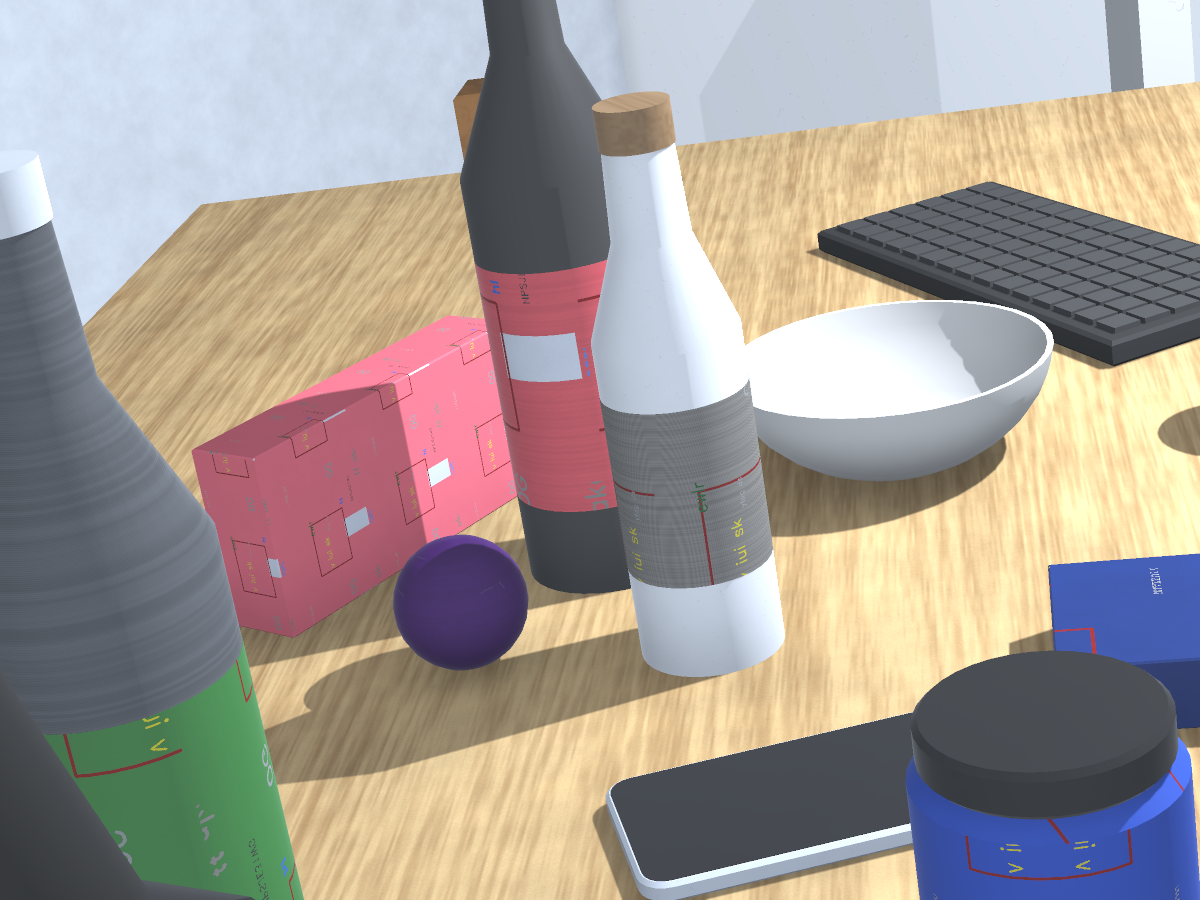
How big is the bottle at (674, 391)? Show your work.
True size: about 23.5 cm
Opposite edges: (631, 93), (715, 675)
Apparent size = sqrt((715 - 631)^2 + (675 - 93)^2) = 588 px
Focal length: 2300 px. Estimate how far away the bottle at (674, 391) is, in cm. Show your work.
Distance = focal length * true size / apparent size = 2300 * 23.5 / 588 = 91.9 cm
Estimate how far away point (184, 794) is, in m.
0.64
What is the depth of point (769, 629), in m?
0.94
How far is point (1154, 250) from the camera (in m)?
1.29
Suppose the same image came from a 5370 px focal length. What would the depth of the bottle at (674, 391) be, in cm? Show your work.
Distance = focal length * true size / apparent size = 5370 * 23.5 / 588 = 214.6 cm
